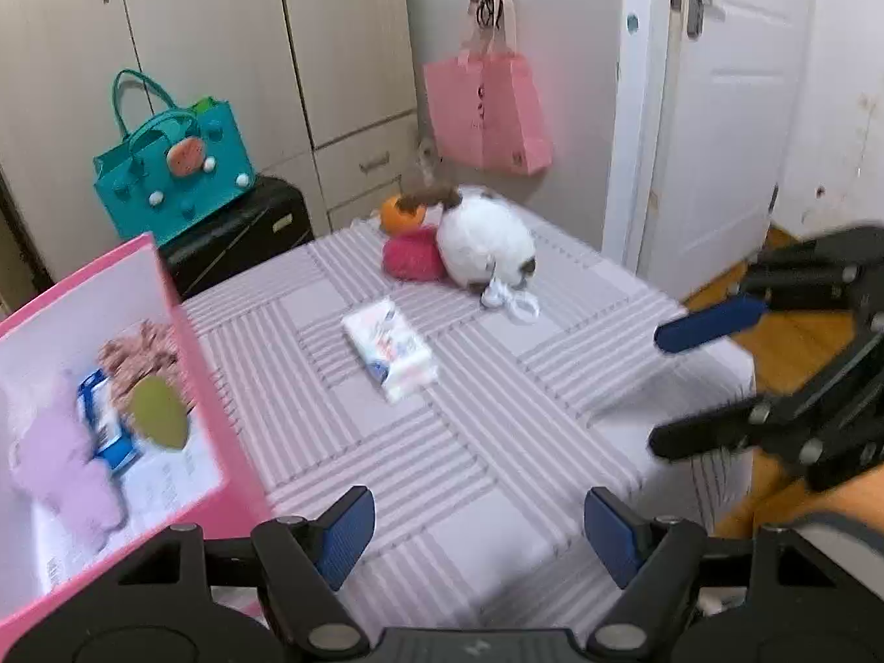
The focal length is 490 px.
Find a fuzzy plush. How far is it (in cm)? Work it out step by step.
Position in the image: (482, 239)
Opposite edges: (439, 188), (515, 286)
Size in the image = √((515 - 439)² + (286 - 188)²) = 124 px
Actual size ≈ 10.2 cm
Depth = focal length × actual size / size in the image = 490 × 10.2 / 124 = 40.3 cm
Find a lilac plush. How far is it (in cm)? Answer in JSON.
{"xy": [64, 473], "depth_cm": 24.0}
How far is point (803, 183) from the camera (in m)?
1.323
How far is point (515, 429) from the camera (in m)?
0.319
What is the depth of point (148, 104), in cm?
71.7
